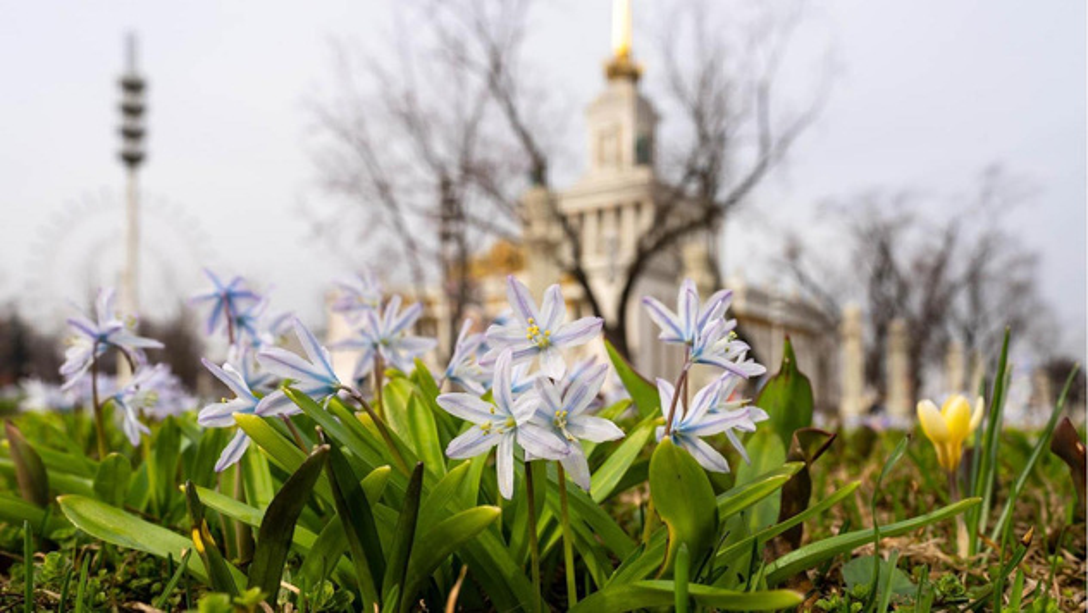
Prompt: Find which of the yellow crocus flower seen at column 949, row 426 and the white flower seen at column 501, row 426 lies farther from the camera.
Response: The yellow crocus flower.

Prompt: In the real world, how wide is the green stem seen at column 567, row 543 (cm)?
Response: Approximately 0.3cm.

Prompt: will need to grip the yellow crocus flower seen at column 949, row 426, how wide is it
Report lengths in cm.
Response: Approximately 2.8cm.

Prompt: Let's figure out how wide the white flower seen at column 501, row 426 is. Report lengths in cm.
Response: Approximately 3.4cm.

